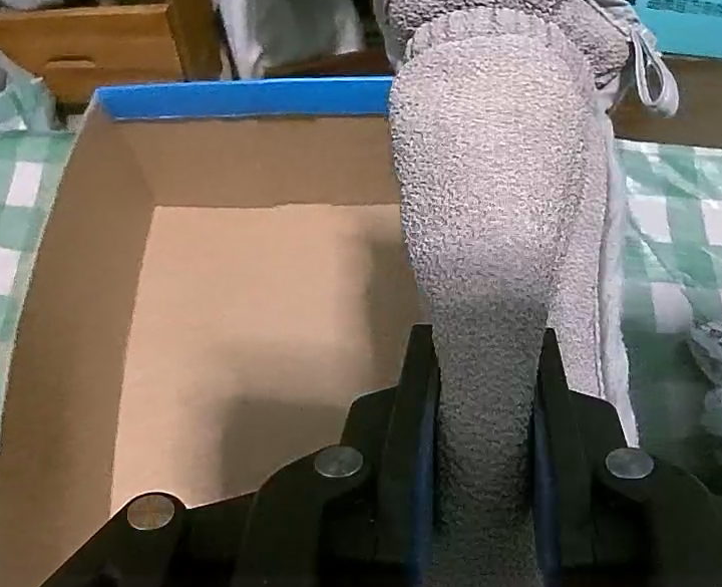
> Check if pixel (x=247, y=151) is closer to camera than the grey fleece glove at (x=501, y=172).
no
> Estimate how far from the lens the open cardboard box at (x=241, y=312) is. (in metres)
approximately 0.374 metres
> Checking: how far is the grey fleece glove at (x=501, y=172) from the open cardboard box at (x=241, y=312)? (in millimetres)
approximately 281 millimetres
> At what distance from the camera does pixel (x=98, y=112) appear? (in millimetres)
approximately 321 millimetres
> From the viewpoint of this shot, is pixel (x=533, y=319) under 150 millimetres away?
yes
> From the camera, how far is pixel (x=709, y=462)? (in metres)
approximately 0.303 metres
